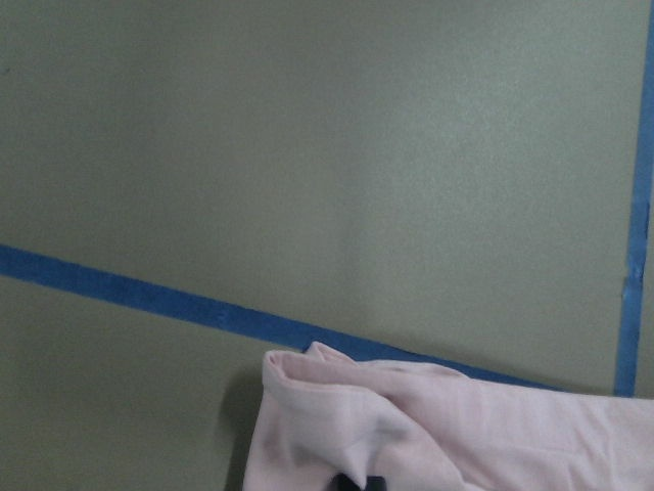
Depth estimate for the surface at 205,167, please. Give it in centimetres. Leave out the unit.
18.0
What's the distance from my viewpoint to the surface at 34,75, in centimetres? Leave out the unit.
17.5
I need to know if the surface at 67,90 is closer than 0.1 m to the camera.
no
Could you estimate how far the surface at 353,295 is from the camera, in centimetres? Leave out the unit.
18.2
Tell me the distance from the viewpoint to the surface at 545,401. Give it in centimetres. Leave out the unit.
18.3
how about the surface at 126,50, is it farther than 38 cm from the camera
no
